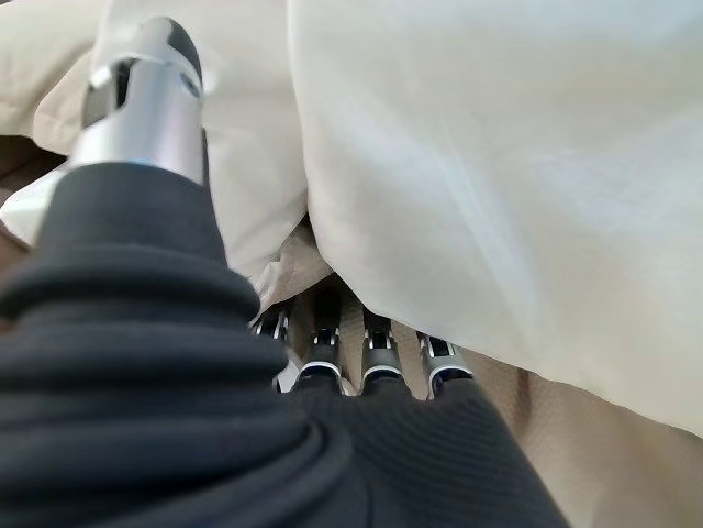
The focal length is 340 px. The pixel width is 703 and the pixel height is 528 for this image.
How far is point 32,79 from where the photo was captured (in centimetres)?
49.1
